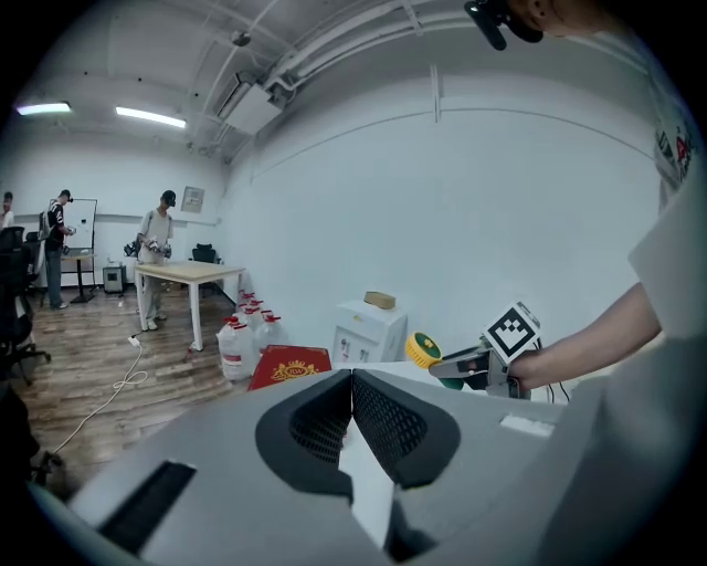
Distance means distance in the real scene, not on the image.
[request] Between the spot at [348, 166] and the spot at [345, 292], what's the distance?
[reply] Approx. 99 centimetres.
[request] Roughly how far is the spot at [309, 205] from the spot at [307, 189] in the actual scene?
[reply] Approx. 18 centimetres.
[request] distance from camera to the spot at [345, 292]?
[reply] Approx. 120 centimetres.
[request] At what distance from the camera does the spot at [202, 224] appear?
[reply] Approx. 316 centimetres.
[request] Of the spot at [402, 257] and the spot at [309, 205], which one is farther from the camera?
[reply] The spot at [309, 205].
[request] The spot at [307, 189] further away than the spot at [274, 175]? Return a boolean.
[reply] False
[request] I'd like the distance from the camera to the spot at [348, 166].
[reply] Approx. 116 centimetres.
